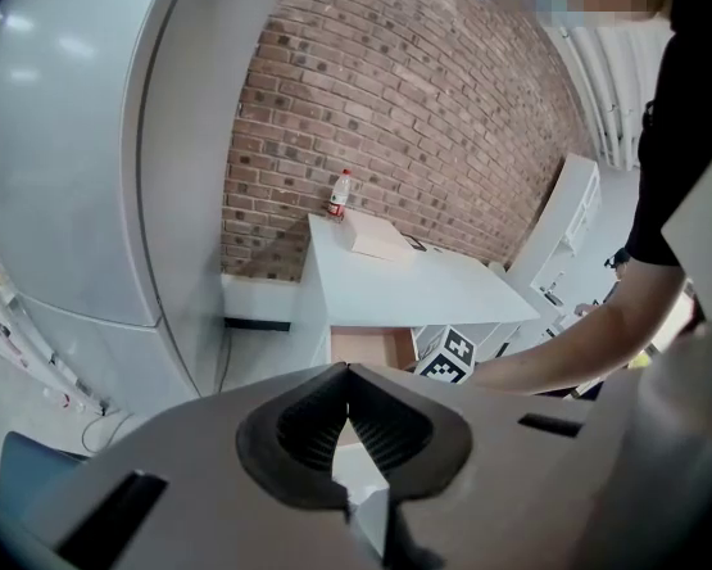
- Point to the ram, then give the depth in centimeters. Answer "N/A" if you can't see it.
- N/A
- What's the range from the camera to the brick wall @ 406,98? Answer in a sentence. Answer "N/A" if you can't see it.
- The brick wall @ 406,98 has a depth from the camera of 59.3 centimeters.
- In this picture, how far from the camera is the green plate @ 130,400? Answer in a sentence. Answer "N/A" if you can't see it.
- N/A
